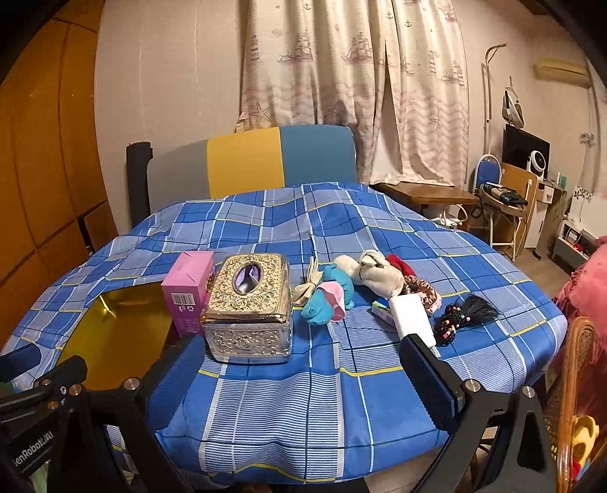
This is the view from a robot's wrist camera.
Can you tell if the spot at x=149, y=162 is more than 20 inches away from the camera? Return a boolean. true
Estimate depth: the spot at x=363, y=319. 0.399 metres
